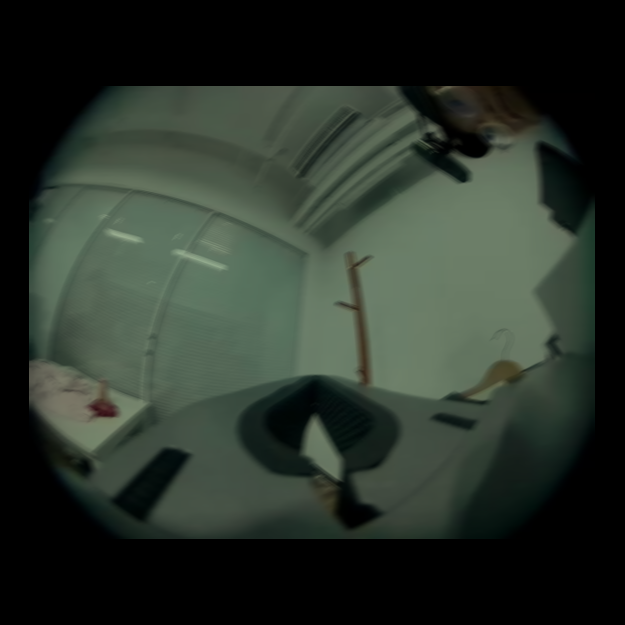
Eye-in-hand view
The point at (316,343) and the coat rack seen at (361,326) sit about 70.5 centimetres from each other.
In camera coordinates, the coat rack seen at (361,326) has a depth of 38.9 centimetres.
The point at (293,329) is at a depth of 94.9 centimetres.
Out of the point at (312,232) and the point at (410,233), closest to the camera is the point at (410,233).
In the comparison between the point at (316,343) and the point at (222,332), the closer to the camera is the point at (222,332).
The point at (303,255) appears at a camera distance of 115.5 centimetres.
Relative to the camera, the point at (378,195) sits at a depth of 100.4 centimetres.
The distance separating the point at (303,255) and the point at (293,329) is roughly 67.4 centimetres.
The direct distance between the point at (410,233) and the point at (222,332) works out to 134.2 centimetres.
